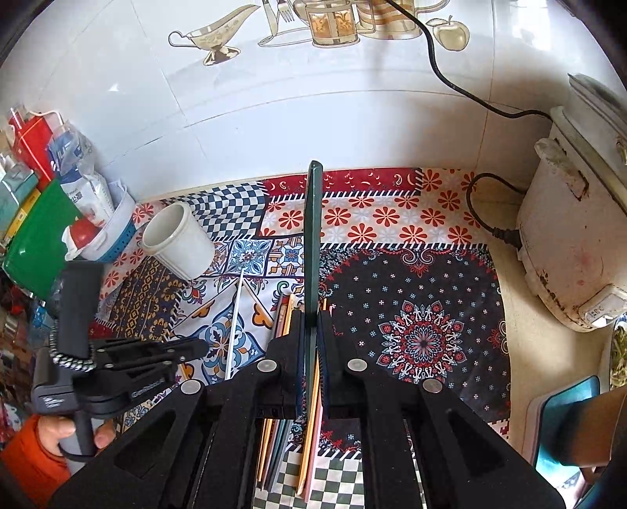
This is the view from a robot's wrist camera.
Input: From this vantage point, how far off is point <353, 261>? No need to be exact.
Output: around 31 centimetres
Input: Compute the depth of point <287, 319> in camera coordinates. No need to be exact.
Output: around 28 centimetres
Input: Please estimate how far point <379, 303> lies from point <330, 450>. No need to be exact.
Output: around 18 centimetres
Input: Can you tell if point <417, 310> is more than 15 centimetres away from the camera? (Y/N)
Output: Y
